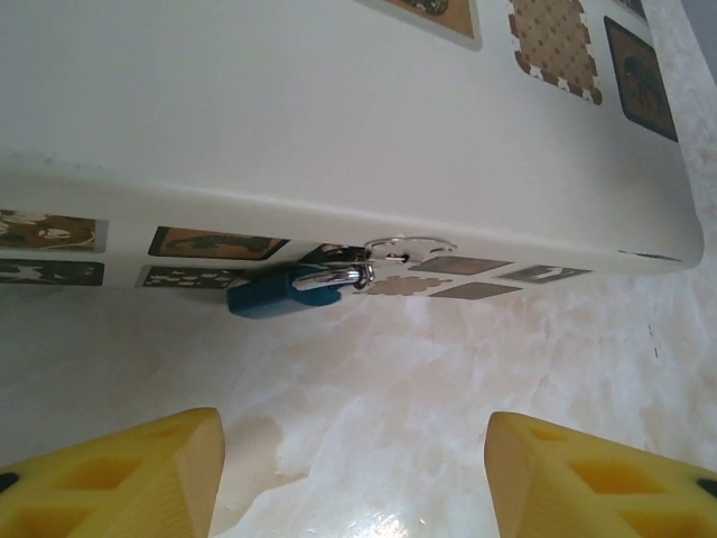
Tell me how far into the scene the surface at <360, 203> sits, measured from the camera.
3.1 inches
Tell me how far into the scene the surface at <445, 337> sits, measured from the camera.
7.6 inches
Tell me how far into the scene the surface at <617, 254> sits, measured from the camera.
4.8 inches
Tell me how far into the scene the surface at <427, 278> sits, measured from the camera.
5.6 inches
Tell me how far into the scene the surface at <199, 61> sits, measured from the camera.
2.7 inches
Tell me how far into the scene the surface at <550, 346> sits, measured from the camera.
8.9 inches
